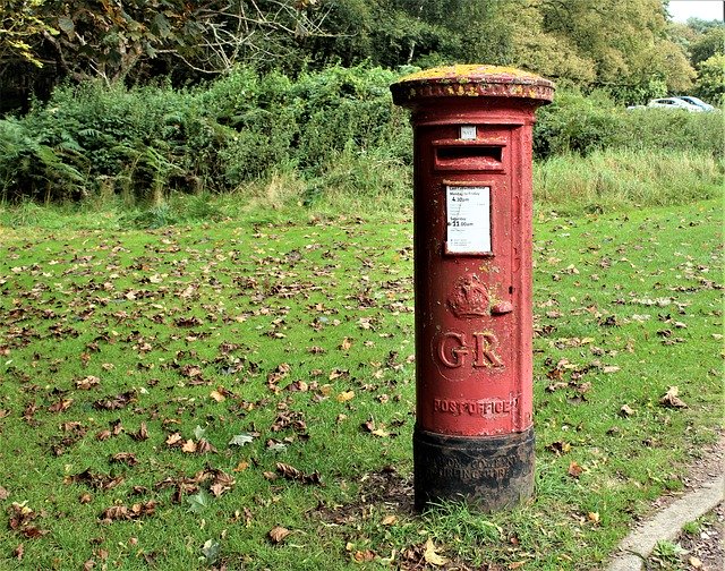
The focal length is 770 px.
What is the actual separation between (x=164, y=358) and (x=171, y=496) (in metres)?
2.44

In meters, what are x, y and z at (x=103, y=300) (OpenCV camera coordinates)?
(-2.64, 0.16, 7.85)

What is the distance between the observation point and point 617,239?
34.4ft

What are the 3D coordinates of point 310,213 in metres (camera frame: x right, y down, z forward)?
(-0.83, -1.16, 12.41)

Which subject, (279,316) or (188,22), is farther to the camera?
(279,316)

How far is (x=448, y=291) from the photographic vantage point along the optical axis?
346cm

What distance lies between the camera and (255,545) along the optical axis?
342 centimetres

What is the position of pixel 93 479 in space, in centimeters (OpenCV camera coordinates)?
(-145, 104, 414)

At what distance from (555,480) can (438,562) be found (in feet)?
3.09

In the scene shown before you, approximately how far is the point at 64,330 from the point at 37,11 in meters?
2.70

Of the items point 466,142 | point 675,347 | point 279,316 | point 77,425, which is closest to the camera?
point 466,142

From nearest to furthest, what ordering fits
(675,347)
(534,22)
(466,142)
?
(466,142)
(675,347)
(534,22)

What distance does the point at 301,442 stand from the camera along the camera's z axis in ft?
15.0

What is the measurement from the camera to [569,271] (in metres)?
8.82

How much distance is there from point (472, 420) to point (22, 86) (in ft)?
87.4

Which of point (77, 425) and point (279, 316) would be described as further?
point (279, 316)

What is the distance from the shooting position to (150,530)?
361cm

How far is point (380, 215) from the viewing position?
12477 millimetres

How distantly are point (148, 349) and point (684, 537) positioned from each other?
443 cm

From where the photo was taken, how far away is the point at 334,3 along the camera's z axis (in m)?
24.4

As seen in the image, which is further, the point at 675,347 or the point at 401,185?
the point at 401,185

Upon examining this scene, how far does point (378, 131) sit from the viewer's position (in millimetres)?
14906

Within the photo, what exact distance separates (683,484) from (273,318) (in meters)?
4.24
